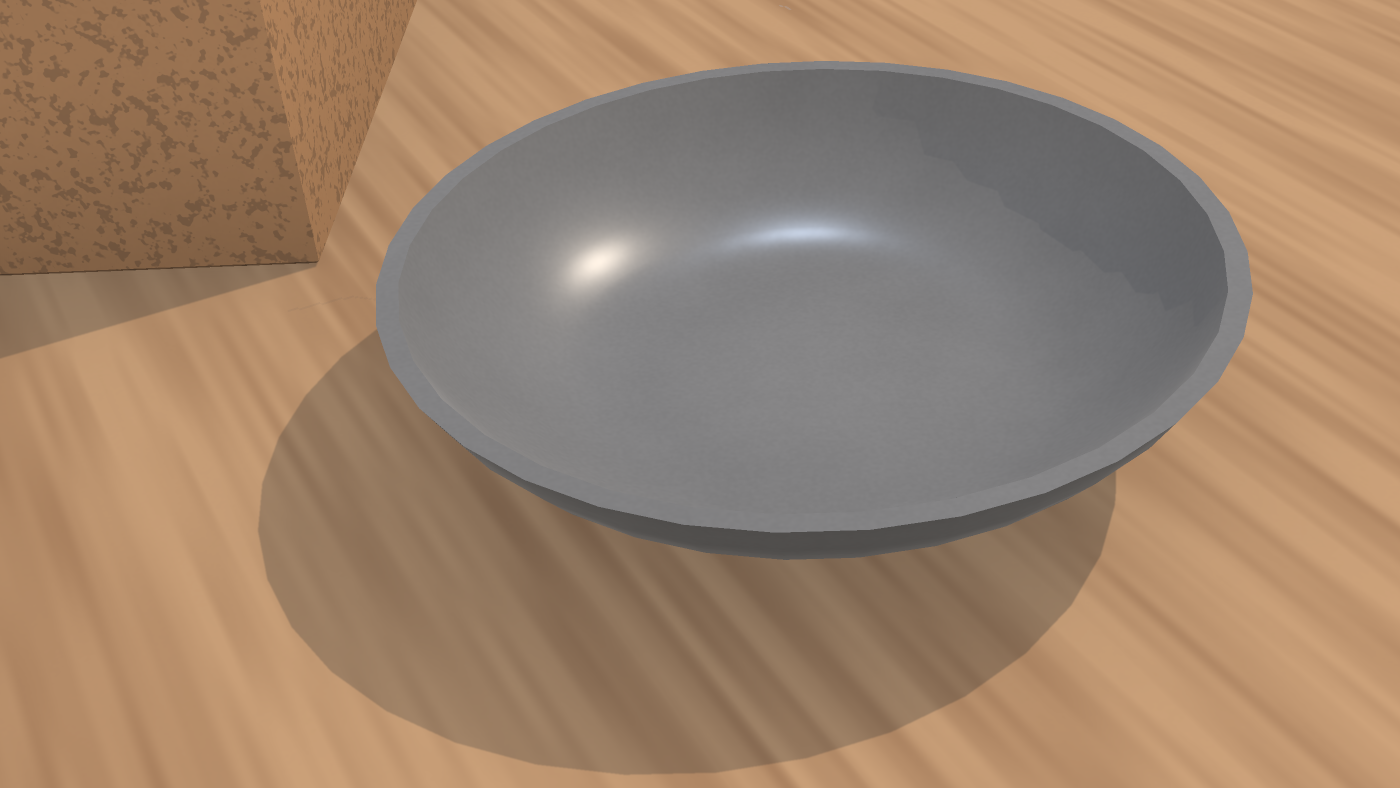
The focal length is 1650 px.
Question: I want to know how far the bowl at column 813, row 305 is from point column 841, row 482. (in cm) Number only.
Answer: 4.2

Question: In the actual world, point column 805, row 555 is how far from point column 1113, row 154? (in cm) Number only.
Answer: 9.3

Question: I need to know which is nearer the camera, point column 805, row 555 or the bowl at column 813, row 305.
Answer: point column 805, row 555

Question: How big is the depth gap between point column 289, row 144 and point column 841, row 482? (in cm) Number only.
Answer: 4.6

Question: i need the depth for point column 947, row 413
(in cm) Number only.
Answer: 22.7

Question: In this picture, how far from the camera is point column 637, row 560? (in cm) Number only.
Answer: 21.2

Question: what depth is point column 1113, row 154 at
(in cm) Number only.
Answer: 24.4

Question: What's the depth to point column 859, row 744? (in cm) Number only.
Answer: 18.6

